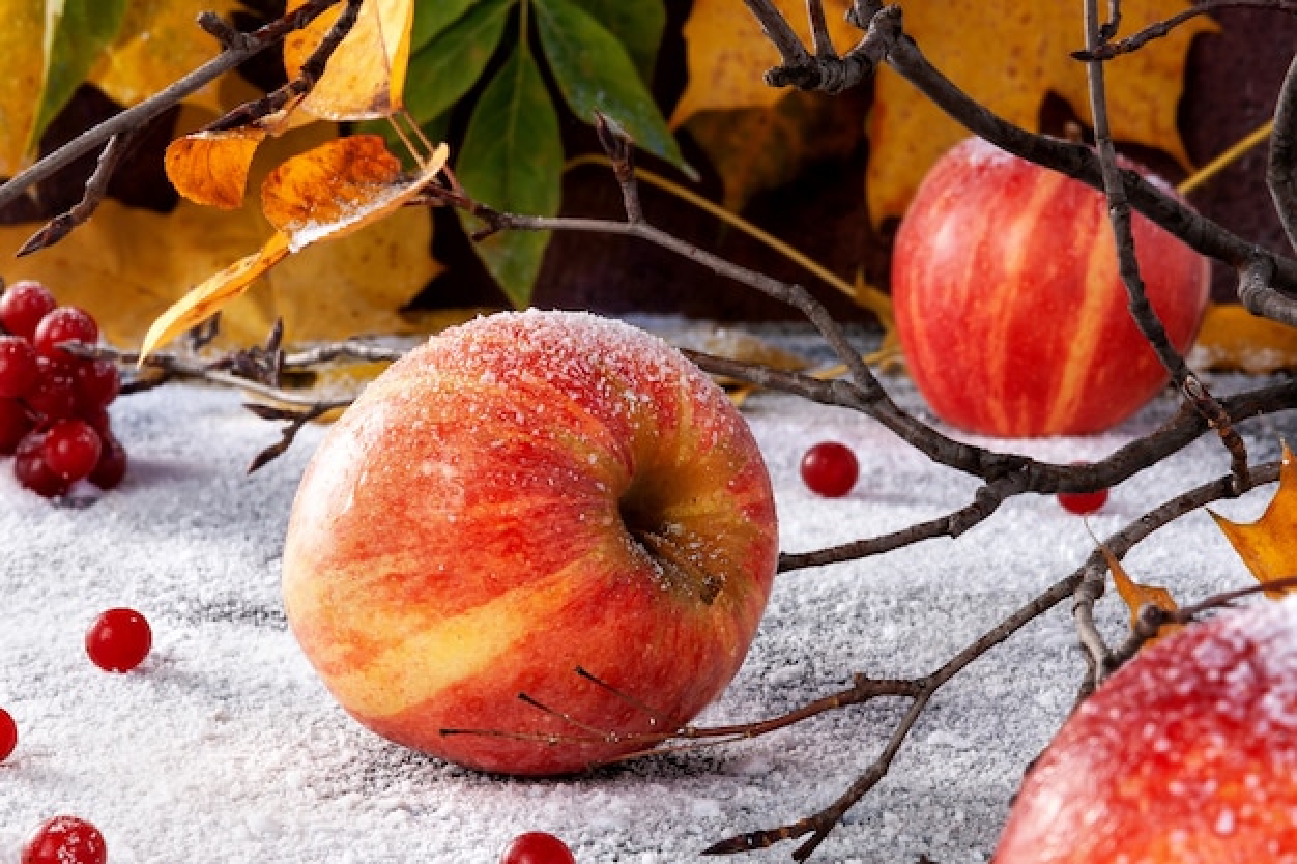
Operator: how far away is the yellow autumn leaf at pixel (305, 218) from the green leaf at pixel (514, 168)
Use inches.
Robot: approx. 10.7 inches
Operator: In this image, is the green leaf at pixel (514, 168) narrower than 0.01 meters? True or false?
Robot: false
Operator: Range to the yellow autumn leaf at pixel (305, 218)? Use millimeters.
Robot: approx. 415 millimeters
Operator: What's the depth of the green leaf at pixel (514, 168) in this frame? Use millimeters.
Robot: approx. 685 millimeters
